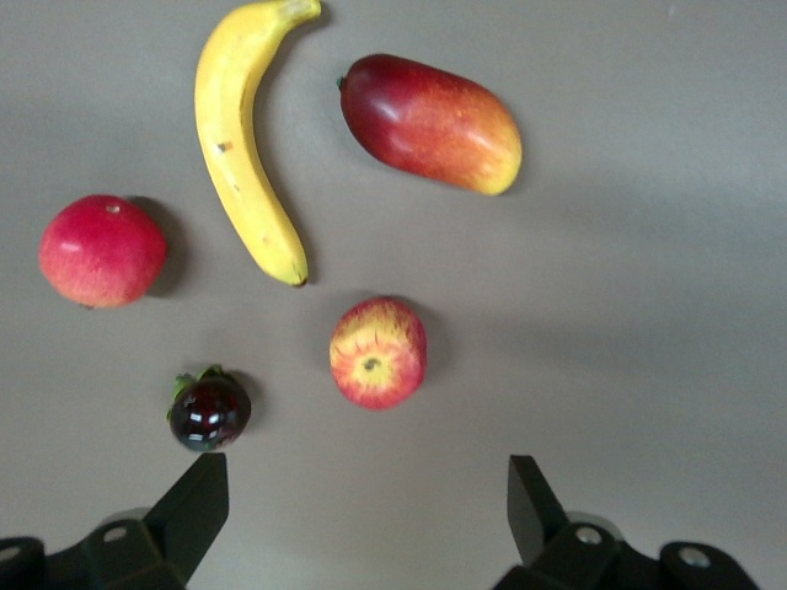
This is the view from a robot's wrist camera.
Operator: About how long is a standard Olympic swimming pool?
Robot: About 50 metres
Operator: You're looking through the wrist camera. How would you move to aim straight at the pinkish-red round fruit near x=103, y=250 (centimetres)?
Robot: left by 18.3; up by 8.2
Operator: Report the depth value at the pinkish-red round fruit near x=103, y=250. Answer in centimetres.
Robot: 31.1
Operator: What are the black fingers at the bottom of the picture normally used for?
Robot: They are used for gripping and picking up objects.
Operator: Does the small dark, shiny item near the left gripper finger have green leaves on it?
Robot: Yes, it has green leaves.
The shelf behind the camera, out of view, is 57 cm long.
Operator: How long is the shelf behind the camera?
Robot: 57 cm
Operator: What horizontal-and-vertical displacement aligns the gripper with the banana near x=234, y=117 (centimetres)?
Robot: left by 9.6; up by 16.8
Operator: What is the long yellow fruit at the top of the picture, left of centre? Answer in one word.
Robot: Banana
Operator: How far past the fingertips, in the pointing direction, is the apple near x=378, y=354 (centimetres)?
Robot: 15.0
